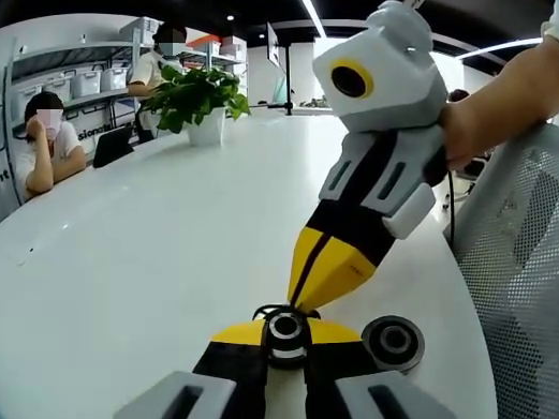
Give the range difference of pixel [258, 27] relative to pixel [446, 371].
(1) 788 centimetres (2) 391 centimetres
-> (2) 391 centimetres
Need depth of the small metal wheel located at [285, 334] from the camera.
(1) 12 centimetres (2) 26 centimetres (3) 57 centimetres (4) 122 centimetres
-> (1) 12 centimetres
What's the distance to pixel [437, 332] from the camera position?
(1) 22 centimetres (2) 6 centimetres (3) 12 centimetres
-> (3) 12 centimetres
